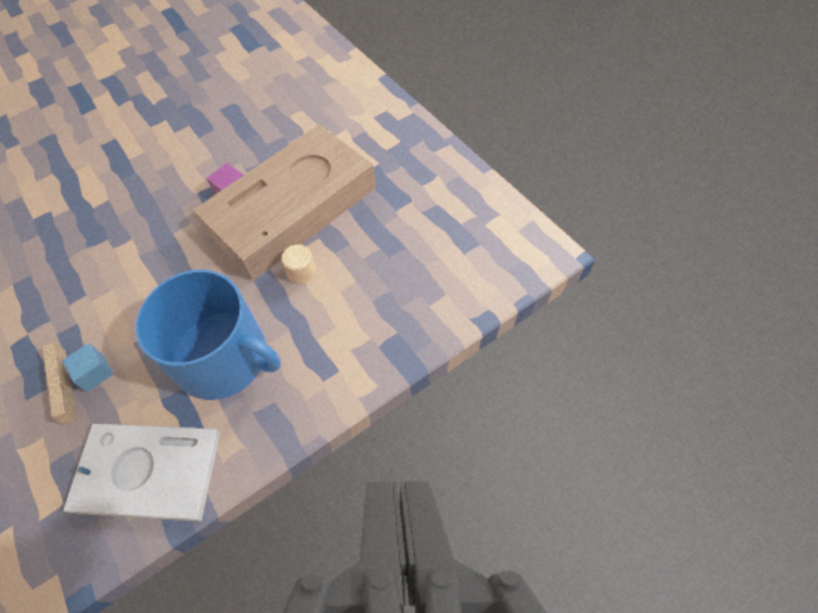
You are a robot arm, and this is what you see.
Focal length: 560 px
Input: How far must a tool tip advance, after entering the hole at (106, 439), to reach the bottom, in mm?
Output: 5
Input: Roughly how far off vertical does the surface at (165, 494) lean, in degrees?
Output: 90
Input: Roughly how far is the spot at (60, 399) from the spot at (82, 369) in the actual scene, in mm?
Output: 29
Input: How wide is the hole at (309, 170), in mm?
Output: 42
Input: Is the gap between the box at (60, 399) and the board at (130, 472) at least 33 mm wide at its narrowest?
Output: No.
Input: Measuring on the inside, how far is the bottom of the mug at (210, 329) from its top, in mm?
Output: 70
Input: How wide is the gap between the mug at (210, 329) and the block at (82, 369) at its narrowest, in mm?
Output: 51
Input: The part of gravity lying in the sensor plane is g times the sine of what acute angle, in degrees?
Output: 29
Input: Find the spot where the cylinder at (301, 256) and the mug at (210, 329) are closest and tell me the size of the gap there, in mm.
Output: 51
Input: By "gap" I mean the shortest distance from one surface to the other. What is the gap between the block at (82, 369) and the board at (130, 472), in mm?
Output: 35
